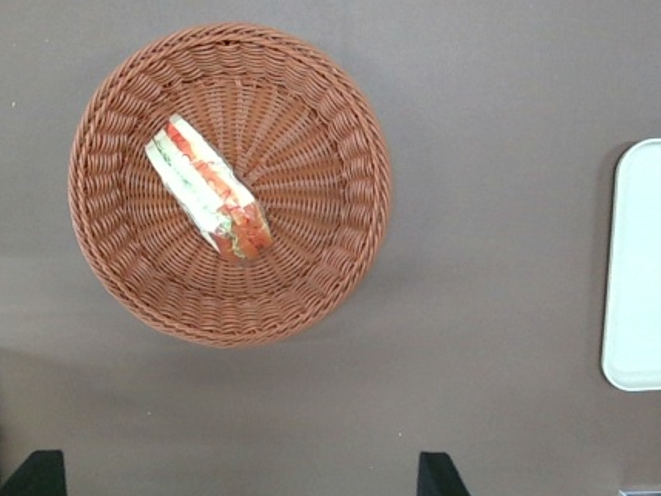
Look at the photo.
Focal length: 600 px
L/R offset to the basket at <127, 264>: left by 0.144 m
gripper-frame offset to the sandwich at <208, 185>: left by 0.054 m, up by 0.066 m, forward by 0.347 m
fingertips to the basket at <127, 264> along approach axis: 0.421 m
